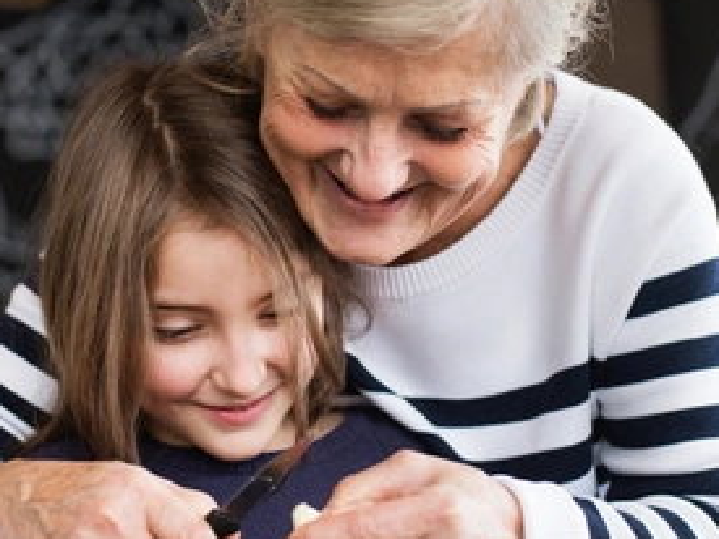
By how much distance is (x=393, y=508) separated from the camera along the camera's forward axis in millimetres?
773

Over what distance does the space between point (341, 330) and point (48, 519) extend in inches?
11.4

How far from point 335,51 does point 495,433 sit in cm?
27

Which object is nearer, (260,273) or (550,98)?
(260,273)

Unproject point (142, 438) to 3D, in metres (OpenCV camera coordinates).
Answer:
(-0.14, 0.11, 1.09)

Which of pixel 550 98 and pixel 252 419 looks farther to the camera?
pixel 550 98

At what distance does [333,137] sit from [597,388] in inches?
9.4

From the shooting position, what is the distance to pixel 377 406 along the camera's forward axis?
1105 millimetres

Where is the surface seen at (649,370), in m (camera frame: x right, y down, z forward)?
(0.18, 0.06, 1.07)

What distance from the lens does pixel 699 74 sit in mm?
3803

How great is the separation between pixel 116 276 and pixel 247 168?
0.38 ft

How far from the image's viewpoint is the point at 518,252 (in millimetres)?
1156

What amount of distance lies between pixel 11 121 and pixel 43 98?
0.10 metres

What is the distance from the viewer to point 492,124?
110 centimetres

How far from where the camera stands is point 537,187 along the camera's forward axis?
3.84 feet

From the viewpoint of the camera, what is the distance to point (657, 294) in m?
1.08

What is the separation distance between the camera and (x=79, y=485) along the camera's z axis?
0.86 m

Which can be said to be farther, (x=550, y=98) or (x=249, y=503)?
(x=550, y=98)

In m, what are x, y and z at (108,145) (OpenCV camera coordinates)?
(-0.16, -0.08, 1.09)

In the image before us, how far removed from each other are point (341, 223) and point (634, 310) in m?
0.20

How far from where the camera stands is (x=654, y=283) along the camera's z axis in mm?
1089
